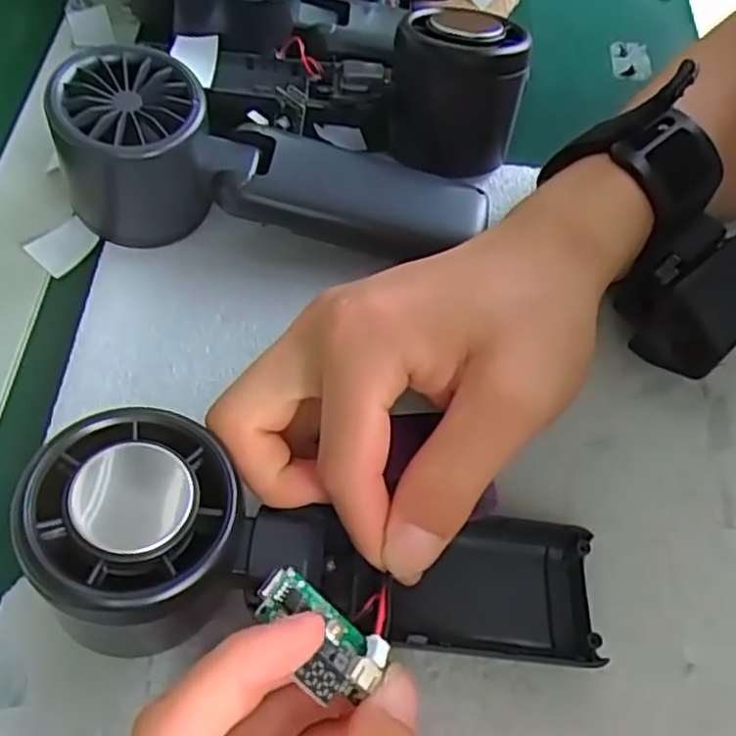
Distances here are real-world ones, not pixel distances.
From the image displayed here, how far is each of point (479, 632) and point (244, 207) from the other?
0.554ft

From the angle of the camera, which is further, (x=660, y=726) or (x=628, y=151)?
(x=628, y=151)

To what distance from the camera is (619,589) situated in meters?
0.23

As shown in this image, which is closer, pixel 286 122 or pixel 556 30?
pixel 286 122

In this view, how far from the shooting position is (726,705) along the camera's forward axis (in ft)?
0.69

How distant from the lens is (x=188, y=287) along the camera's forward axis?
279mm

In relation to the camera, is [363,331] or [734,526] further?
[734,526]

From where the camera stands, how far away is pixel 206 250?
287 mm

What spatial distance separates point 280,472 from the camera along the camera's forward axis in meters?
0.20

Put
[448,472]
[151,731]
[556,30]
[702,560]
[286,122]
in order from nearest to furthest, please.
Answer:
[151,731], [448,472], [702,560], [286,122], [556,30]

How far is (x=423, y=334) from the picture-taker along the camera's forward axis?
184 millimetres

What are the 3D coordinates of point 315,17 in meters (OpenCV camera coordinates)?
(-0.024, -0.162, 0.324)

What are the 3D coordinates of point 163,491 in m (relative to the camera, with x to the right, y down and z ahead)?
(-0.052, 0.032, 0.178)

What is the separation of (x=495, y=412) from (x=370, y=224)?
0.380ft

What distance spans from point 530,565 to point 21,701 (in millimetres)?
158

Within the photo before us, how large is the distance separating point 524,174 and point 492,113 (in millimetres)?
31

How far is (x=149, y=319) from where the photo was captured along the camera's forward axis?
0.27 m

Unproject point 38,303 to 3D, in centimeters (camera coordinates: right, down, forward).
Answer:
(-13.2, -2.6, 28.1)

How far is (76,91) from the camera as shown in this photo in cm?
24.3

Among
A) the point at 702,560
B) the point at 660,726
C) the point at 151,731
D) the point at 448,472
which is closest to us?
the point at 151,731

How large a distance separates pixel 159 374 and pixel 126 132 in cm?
8.5

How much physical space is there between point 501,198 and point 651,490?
13.9 cm

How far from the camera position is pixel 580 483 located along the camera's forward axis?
245mm
